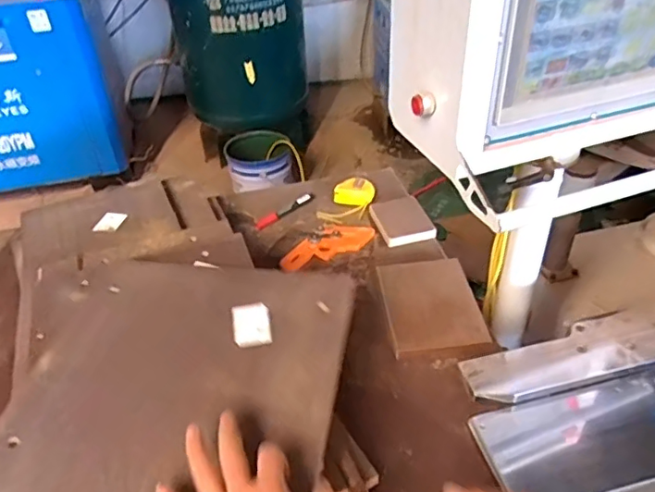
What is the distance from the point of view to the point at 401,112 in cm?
74.5

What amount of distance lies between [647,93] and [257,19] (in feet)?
6.695

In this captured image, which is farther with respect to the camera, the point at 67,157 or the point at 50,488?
the point at 67,157

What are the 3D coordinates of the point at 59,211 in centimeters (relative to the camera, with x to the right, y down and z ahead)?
(-49.3, -6.4, 103.3)

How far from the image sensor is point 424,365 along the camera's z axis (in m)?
0.808

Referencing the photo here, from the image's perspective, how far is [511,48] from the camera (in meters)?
0.610

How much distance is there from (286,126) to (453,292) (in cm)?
211.2

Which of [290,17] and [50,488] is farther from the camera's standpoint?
[290,17]

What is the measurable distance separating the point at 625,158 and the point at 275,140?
1563mm

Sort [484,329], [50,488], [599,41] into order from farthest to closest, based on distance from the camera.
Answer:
[484,329]
[599,41]
[50,488]

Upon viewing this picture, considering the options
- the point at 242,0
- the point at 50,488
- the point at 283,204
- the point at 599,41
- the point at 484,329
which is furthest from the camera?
the point at 242,0

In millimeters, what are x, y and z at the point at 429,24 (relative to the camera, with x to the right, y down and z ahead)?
(117, -254, 643)

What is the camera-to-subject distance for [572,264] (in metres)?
1.402

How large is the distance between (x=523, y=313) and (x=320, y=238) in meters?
0.385

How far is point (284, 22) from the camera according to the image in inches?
100.05

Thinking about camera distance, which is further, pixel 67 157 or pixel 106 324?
pixel 67 157

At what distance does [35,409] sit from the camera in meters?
0.612

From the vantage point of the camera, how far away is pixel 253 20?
2459 millimetres

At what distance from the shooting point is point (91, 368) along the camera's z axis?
25.75 inches

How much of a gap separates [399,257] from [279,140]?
1581 millimetres

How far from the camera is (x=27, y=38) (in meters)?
2.333

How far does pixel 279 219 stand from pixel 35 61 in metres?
1.910

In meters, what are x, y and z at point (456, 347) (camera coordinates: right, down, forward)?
(0.186, 0.146, 0.809)
